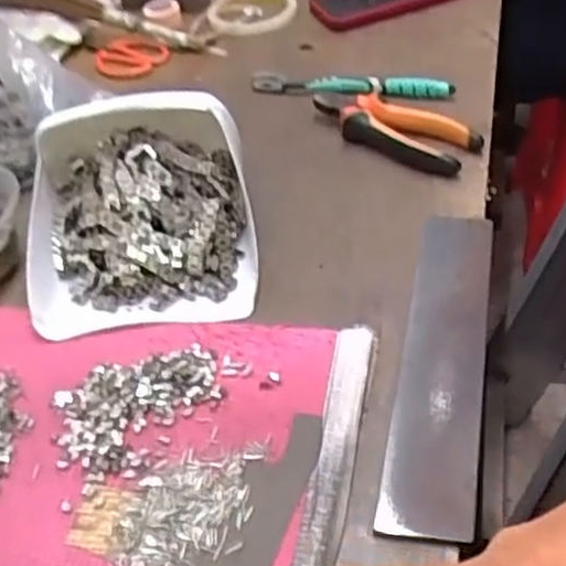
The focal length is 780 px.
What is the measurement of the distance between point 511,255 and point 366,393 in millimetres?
1176

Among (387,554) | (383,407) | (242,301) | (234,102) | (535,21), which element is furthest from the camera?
(535,21)

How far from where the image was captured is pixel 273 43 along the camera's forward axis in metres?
0.781

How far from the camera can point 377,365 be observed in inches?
18.91

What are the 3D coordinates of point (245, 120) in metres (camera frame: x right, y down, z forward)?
(-0.034, -0.145, 0.700)

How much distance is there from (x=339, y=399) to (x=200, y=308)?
12.9cm

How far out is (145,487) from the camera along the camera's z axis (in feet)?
1.387

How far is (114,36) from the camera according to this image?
82.8 centimetres

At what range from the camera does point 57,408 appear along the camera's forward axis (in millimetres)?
470

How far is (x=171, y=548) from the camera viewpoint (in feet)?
1.298

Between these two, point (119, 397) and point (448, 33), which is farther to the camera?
point (448, 33)

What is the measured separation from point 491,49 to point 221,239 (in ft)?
1.185

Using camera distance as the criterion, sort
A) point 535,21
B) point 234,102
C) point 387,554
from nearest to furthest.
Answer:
point 387,554, point 234,102, point 535,21

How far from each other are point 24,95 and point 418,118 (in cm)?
33.4

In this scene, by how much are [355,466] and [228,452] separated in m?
0.069

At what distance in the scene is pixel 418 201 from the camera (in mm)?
583

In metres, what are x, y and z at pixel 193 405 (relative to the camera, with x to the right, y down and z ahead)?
(-0.051, 0.071, 0.458)

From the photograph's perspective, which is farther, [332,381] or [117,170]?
[117,170]

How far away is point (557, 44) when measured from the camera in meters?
1.359

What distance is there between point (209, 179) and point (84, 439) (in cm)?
21.7

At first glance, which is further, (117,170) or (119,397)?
(117,170)

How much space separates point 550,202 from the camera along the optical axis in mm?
1342

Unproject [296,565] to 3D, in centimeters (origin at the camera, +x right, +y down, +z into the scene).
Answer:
(0.7, 13.6, 38.2)
